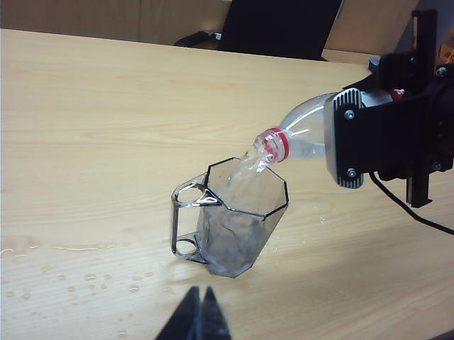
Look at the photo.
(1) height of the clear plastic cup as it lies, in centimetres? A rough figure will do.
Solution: 10 cm
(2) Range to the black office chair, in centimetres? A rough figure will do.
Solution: 140 cm
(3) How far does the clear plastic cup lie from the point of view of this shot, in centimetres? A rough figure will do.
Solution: 29 cm
